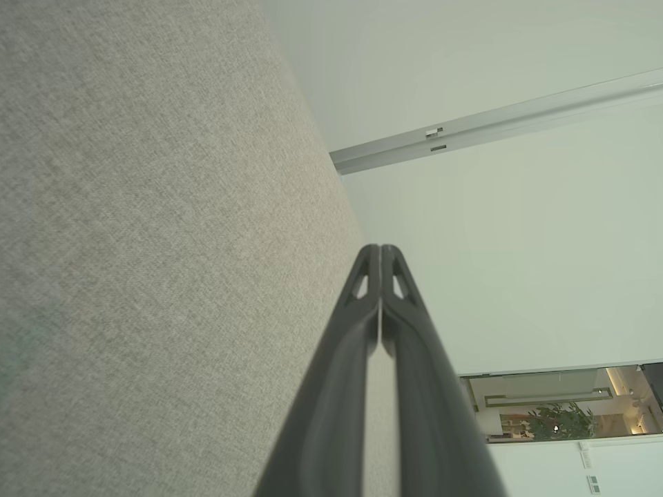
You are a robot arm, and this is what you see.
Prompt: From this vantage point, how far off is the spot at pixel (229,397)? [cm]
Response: I'd estimate 20.8 centimeters.

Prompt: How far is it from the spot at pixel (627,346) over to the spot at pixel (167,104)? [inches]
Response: Roughly 53.5 inches.

